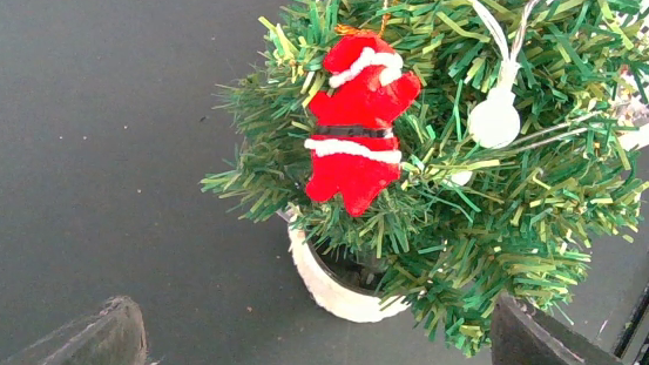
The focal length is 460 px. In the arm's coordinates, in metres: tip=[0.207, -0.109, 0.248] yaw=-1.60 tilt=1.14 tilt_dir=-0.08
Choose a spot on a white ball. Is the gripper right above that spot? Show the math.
White ball: at (494, 122)
Going straight down, the gripper lands: below the image
Error right in the image ≈ 0.053 m
Error up in the image ≈ 0.064 m
Image right, in the arm's axes = (cos(yaw), sin(yaw)) = (cos(-1.60), sin(-1.60)) = (-0.029, -1.000)
Image up, in the arm's axes = (-sin(yaw), cos(yaw)) = (1.000, -0.029)
Move = error right · image right + error up · image up = 0.053 · (-0.029, -1.000) + 0.064 · (1.000, -0.029) = (0.062, -0.055) m
New position = tip + move = (0.207, -0.109) + (0.062, -0.055) = (0.269, -0.164) m
Distance to move = √(0.062² + (-0.055)²) = 0.083 m
Lined up (within 0.02 m)? 0.083 ≥ 0.02, so no
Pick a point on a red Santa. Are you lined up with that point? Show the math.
Red Santa: at (357, 120)
Going straight down, the gripper lands: below the image
Error right in the image ≈ 0.012 m
Error up in the image ≈ 0.065 m
Image right, in the arm's axes = (cos(yaw), sin(yaw)) = (cos(-1.60), sin(-1.60)) = (-0.029, -1.000)
Image up, in the arm's axes = (-sin(yaw), cos(yaw)) = (1.000, -0.029)
Move = error right · image right + error up · image up = 0.012 · (-0.029, -1.000) + 0.065 · (1.000, -0.029) = (0.065, -0.014) m
New position = tip + move = (0.207, -0.109) + (0.065, -0.014) = (0.272, -0.123) m
Distance to move = √(0.065² + (-0.014)²) = 0.066 m
Lined up (within 0.02 m)? 0.066 ≥ 0.02, so no
